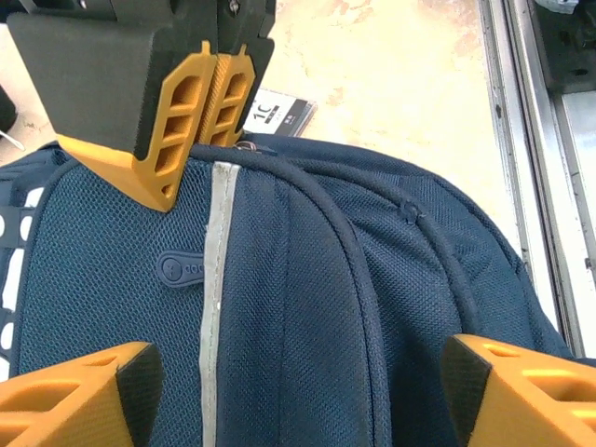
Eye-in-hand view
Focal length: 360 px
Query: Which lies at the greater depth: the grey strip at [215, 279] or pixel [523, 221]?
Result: Pixel [523, 221].
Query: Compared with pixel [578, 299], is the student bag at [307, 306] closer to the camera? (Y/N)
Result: Y.
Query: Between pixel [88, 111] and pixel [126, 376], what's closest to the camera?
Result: Pixel [126, 376].
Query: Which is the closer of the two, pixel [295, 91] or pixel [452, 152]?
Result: Pixel [452, 152].
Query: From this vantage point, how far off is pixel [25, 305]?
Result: About 14.2 cm.
